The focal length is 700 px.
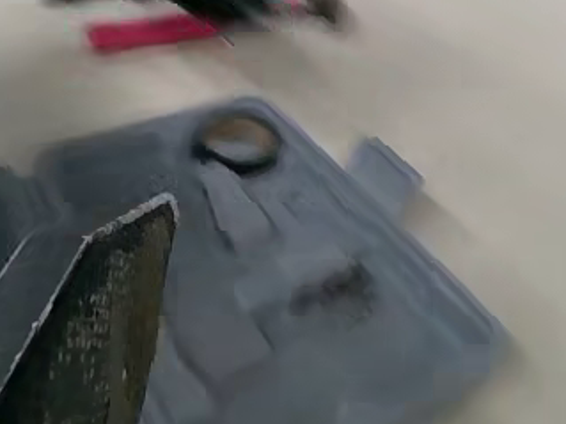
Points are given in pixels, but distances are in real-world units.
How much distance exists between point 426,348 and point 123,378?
0.184 metres

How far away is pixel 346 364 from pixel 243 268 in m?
0.061

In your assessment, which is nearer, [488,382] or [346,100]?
[488,382]

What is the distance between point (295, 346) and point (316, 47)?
0.843ft

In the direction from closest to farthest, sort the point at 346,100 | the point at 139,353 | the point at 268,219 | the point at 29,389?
the point at 29,389, the point at 139,353, the point at 268,219, the point at 346,100

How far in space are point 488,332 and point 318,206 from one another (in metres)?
0.096

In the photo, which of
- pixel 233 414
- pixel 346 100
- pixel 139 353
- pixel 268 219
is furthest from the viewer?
pixel 346 100

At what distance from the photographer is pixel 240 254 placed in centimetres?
28.8

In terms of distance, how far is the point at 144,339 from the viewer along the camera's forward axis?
9.2 cm

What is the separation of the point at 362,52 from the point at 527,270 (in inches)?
8.39

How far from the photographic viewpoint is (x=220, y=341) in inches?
9.99

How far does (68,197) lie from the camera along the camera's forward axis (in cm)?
31.5

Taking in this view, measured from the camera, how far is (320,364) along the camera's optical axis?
0.811ft

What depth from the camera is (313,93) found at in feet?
1.335

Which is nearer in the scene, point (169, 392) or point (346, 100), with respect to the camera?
point (169, 392)

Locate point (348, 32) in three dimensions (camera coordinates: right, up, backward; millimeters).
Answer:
(45, 124, -473)

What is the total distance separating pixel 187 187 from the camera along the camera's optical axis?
325 millimetres

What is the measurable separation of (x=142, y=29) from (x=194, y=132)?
14.2 cm

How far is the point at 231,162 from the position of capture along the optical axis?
1.092 ft

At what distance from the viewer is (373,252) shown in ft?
0.937

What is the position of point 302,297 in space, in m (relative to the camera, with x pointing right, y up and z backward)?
(0.007, -0.032, -0.269)

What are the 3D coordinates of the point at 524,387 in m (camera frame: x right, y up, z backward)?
(0.085, -0.062, -0.243)

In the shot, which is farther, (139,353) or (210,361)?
(210,361)
